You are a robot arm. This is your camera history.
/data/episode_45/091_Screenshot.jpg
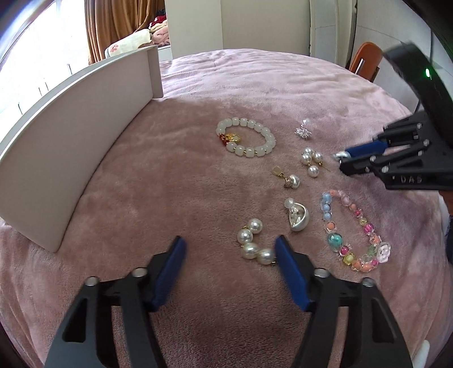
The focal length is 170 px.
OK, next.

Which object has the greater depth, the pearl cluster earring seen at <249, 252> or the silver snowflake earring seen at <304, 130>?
The silver snowflake earring.
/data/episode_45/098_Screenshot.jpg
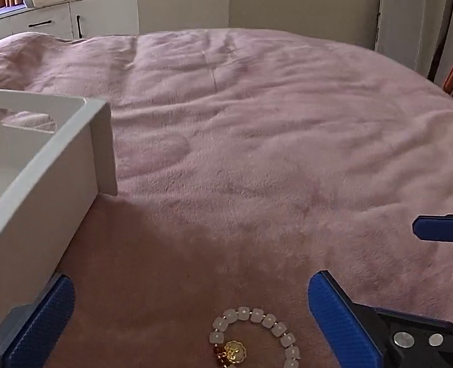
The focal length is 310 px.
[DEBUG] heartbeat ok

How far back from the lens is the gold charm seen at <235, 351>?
18.7 centimetres.
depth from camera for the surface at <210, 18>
115.5 centimetres.
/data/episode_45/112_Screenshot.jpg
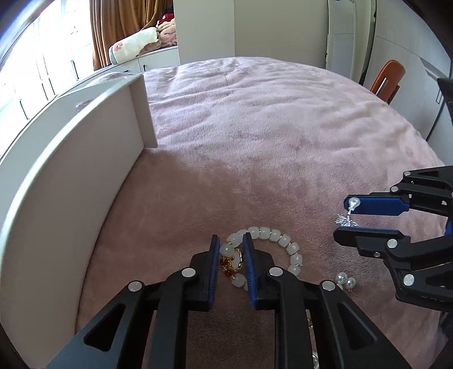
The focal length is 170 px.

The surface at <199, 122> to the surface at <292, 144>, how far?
13.6 centimetres.
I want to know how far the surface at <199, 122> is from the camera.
23.7 centimetres.
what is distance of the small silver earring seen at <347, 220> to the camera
11.2 centimetres.
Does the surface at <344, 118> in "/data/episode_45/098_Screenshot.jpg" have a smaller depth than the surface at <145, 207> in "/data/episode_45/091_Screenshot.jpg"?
No.
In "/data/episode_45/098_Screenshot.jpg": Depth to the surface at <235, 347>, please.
18.9 centimetres.
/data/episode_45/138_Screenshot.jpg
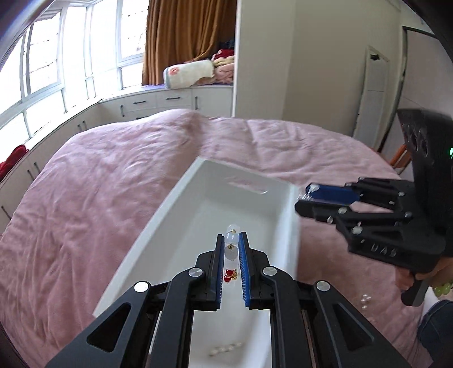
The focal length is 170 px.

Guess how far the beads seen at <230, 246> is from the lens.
11.1 centimetres.
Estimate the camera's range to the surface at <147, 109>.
142.4 centimetres.
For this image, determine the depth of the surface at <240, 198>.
33.3 centimetres.
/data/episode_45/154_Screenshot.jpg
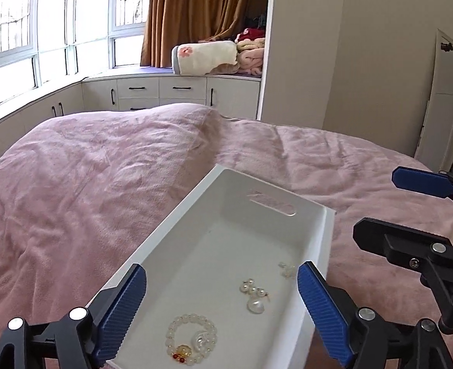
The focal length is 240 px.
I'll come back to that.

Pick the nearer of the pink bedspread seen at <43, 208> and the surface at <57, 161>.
The pink bedspread seen at <43, 208>.
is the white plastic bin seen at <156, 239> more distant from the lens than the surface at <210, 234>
No.
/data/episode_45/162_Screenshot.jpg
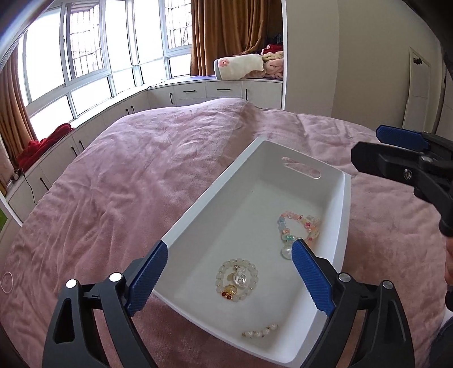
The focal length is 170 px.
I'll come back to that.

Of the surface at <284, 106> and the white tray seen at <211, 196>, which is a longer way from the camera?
The surface at <284, 106>.
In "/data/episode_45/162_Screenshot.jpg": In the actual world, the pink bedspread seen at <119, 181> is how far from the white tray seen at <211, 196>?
35.7 centimetres.
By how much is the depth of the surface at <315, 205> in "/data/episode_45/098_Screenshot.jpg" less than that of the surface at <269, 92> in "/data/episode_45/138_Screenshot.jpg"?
79.4 centimetres.
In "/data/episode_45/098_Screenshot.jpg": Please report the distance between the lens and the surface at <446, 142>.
41.0 centimetres.
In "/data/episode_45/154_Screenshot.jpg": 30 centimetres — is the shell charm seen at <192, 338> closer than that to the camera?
Yes.
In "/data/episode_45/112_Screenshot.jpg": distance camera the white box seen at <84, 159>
9.9 centimetres.
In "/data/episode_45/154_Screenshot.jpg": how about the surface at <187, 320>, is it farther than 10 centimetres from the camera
Yes.
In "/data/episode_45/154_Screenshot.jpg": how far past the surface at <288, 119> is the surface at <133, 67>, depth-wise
61.5 centimetres.
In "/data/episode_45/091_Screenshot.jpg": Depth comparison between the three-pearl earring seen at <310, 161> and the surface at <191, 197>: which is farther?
The three-pearl earring seen at <310, 161>.
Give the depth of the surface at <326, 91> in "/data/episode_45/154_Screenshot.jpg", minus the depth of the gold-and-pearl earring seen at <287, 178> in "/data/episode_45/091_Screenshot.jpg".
105.0 centimetres.
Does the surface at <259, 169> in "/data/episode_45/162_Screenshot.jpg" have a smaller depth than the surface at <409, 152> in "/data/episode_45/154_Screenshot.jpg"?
Yes.
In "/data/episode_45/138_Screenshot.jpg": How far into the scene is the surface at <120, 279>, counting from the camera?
13.9 centimetres.
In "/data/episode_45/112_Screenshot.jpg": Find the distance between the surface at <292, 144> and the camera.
21.3 centimetres.
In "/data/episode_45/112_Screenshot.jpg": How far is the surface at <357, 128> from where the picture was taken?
24.2 centimetres.
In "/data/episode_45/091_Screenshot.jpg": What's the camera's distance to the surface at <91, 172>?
14.4 centimetres.
